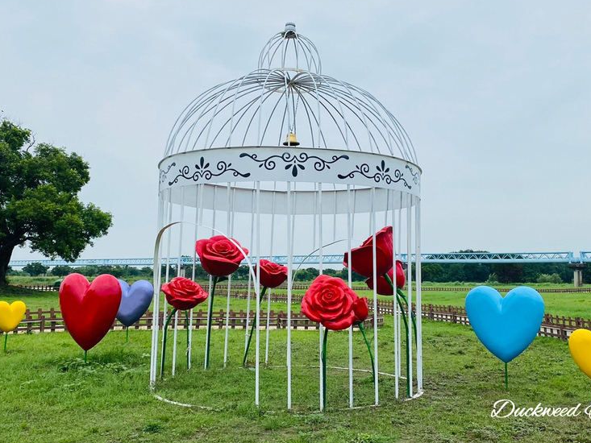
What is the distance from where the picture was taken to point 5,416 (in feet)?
23.0

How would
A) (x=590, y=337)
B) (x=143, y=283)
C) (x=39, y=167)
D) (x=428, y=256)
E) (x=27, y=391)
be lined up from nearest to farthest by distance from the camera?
(x=590, y=337) → (x=27, y=391) → (x=143, y=283) → (x=39, y=167) → (x=428, y=256)

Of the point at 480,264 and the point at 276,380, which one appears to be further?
the point at 480,264

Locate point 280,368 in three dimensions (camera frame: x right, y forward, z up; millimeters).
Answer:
(-298, 10173, -2972)

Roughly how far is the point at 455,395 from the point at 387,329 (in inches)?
411

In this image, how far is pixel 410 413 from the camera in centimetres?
680

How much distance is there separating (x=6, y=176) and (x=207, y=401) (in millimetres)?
27676

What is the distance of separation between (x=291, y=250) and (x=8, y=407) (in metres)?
4.58

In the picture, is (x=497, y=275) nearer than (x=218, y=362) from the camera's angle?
No

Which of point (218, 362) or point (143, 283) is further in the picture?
point (143, 283)

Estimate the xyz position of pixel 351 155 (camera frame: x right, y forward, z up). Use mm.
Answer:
(823, 7319, 965)

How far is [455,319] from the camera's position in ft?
64.3

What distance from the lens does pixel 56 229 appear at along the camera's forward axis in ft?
94.7

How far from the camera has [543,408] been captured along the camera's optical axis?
702 cm

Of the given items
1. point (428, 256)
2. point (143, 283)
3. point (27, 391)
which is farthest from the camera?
point (428, 256)

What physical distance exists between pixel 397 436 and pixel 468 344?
8.78m

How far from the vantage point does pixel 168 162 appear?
27.0ft

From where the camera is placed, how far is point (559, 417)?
21.7 feet

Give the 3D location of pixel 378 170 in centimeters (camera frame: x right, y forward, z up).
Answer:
(125, 747, 77)

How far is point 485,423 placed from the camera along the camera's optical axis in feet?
20.9

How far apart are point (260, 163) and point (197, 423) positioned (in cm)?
353

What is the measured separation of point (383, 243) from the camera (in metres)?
7.44

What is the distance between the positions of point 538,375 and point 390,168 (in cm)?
527
